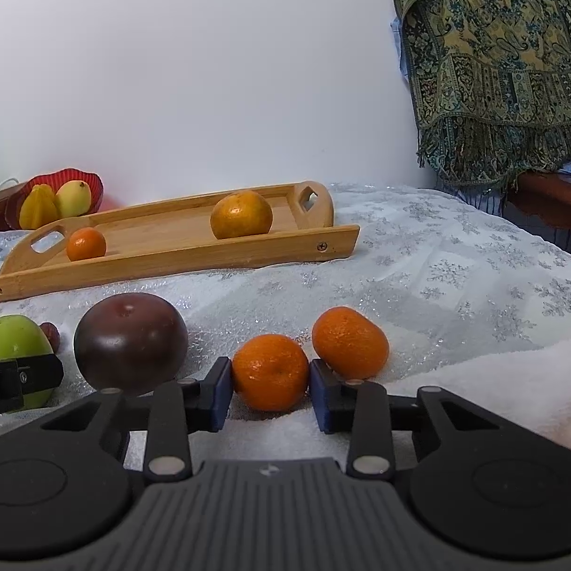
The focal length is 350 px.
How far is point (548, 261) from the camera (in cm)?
26.5
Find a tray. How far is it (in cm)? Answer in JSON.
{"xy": [307, 236], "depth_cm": 27.2}
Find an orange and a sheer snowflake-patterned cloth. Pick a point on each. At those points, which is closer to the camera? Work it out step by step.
Orange: pixel (270, 366), depth ≈ 12.5 cm
Sheer snowflake-patterned cloth: pixel (456, 285), depth ≈ 23.4 cm
Comparison: 12.5 < 23.4
Answer: orange
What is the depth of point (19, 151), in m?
0.68
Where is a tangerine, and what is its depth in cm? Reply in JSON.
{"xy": [87, 242], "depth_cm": 30.0}
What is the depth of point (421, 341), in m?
0.18
